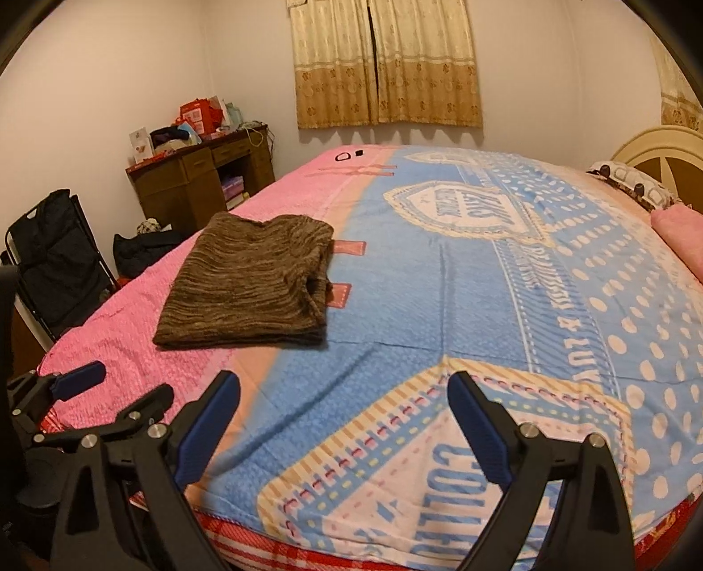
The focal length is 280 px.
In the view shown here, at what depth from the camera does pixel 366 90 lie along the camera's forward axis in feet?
5.716

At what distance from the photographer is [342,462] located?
16.8 cm

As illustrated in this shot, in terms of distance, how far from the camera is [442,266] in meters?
0.345

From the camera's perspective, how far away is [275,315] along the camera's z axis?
272 millimetres

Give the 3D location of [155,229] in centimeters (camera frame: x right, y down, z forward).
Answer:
(-135.1, -41.1, 151.2)

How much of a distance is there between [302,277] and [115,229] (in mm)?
1908

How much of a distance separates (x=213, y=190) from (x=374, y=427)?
6.126 feet

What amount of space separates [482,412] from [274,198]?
0.634 m

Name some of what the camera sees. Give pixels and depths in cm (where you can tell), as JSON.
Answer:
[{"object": "black folding chair", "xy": [55, 258]}, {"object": "dark wooden desk", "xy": [194, 186], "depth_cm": 143.1}]

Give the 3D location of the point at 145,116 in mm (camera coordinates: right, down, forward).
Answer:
(-1516, -1307, 1314)

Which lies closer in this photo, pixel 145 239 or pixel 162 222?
pixel 145 239

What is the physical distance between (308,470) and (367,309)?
0.173 meters

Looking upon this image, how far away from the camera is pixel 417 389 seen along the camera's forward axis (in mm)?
208

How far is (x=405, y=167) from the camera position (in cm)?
84.2

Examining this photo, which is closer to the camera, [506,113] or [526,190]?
[526,190]

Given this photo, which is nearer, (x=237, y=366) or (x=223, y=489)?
(x=223, y=489)

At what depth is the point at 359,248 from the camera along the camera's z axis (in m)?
0.397

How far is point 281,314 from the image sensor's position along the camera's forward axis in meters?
0.274
